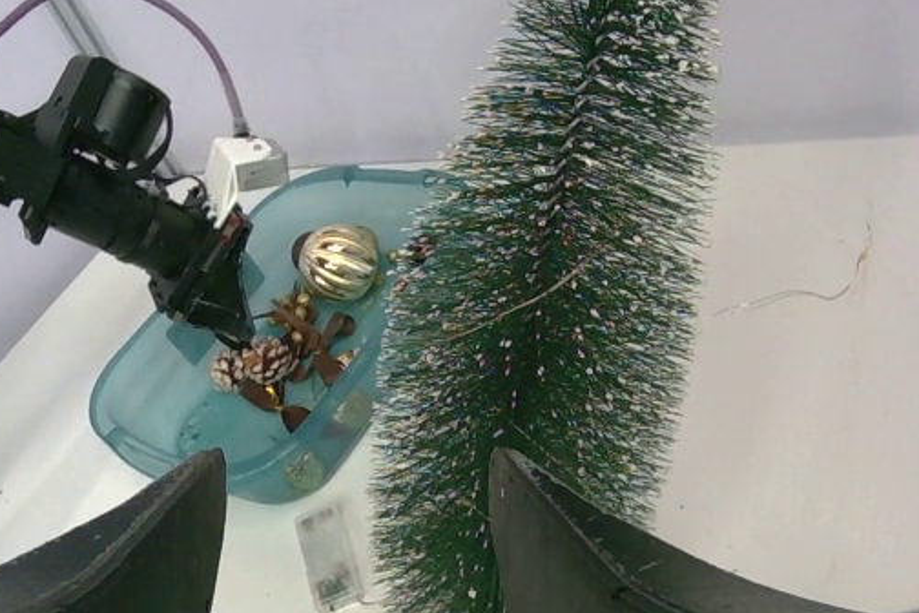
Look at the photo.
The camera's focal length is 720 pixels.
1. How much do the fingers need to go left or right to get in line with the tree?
right by 5.7 centimetres
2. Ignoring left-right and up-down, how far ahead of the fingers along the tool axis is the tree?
7.0 centimetres
